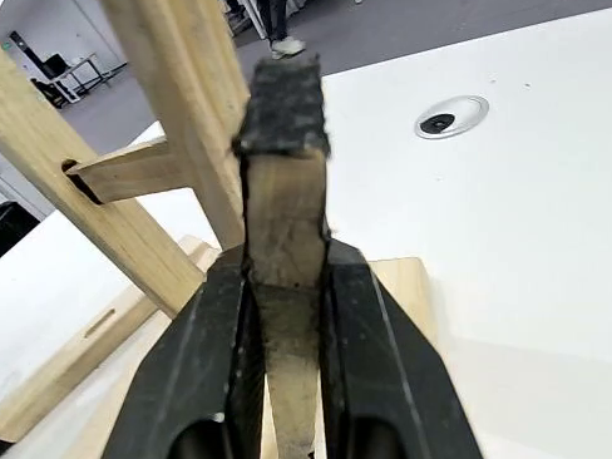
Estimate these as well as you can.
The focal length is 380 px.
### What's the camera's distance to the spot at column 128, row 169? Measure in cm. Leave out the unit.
18.8

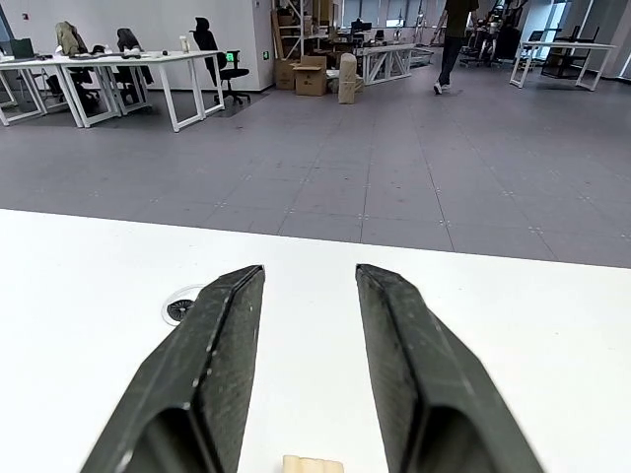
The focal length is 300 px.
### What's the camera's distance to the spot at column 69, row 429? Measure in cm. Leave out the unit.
20.2

